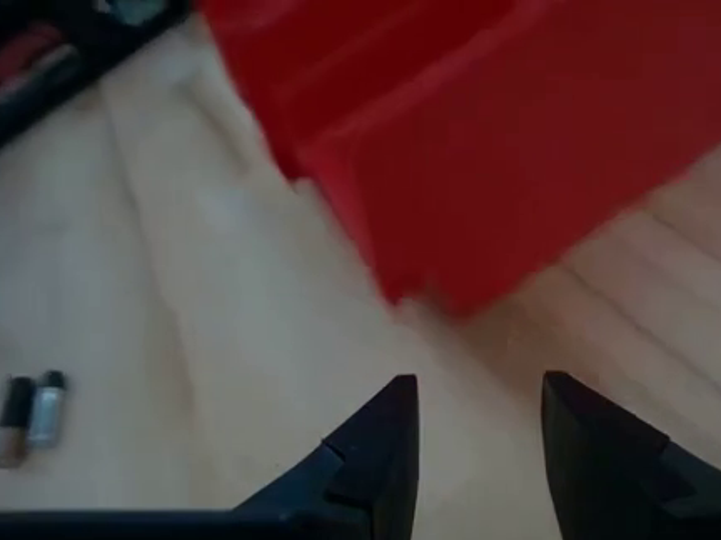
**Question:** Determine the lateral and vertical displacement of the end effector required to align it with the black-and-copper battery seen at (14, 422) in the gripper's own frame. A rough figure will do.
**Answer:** The gripper should go 21 centimetres left and 10 centimetres down.

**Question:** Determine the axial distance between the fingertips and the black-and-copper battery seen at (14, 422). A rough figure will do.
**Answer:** 14 centimetres forward.

